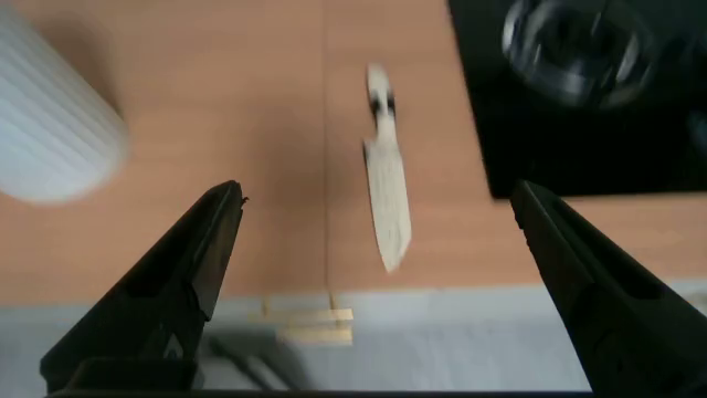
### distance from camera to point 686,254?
Roughly 0.397 meters

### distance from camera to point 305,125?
Roughly 0.454 meters

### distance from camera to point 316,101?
Roughly 0.468 meters

